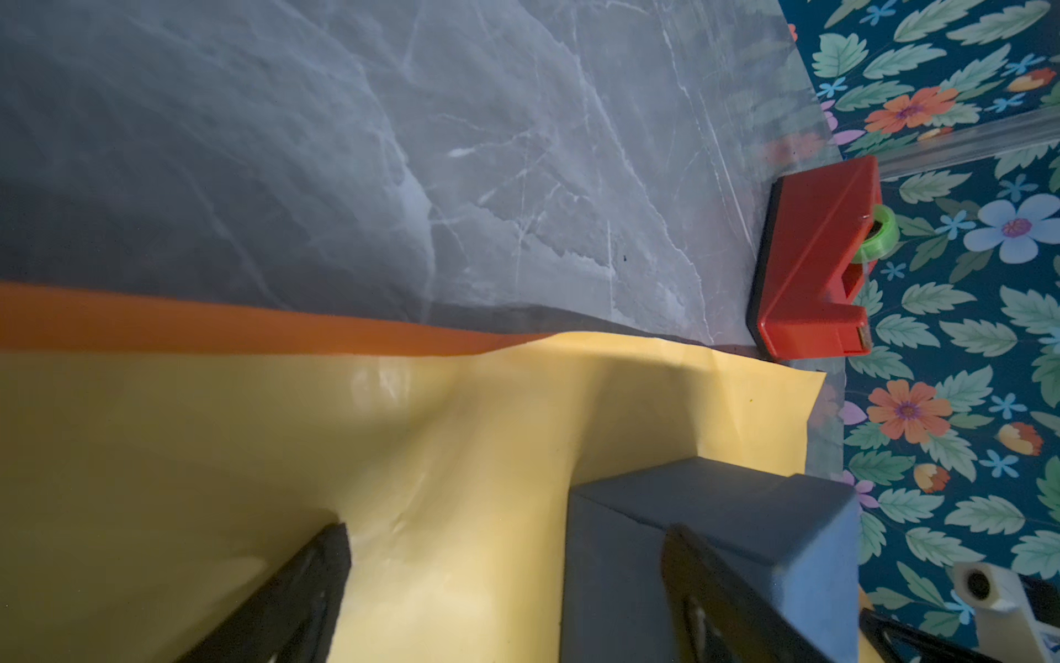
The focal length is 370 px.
The red tape dispenser — how long is it? Write NOT_FOUND for anything that's not in the picture. -> About 15.6 cm.
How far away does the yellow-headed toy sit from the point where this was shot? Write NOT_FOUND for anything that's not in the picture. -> NOT_FOUND
